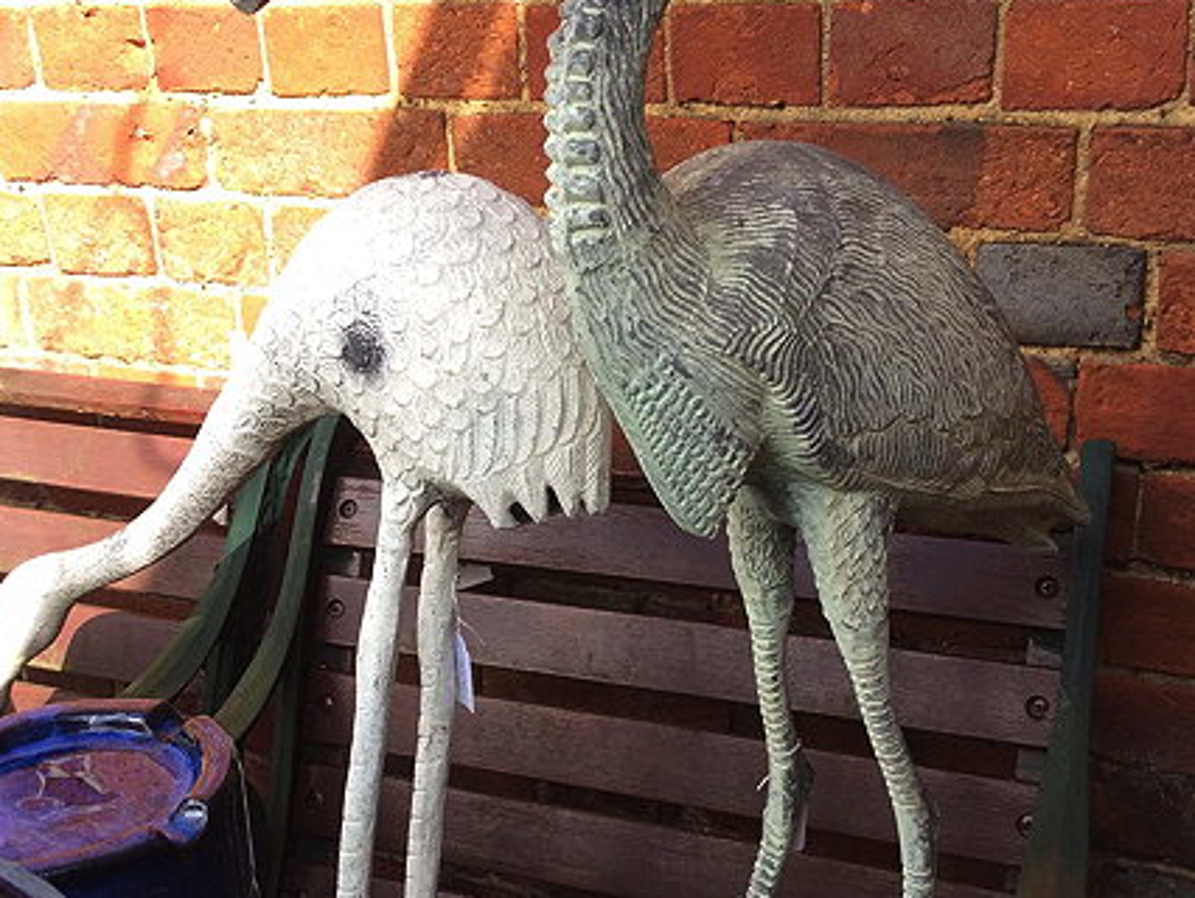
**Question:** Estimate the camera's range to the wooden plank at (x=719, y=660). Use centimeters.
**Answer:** 154.5

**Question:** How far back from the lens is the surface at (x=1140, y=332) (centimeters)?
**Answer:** 149.2

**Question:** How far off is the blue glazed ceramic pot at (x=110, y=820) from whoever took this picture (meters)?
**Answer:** 1.257

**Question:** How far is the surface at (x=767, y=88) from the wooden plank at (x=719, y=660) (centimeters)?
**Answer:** 37.2

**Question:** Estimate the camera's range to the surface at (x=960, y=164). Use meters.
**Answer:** 1.496

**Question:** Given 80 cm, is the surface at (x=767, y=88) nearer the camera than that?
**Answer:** no

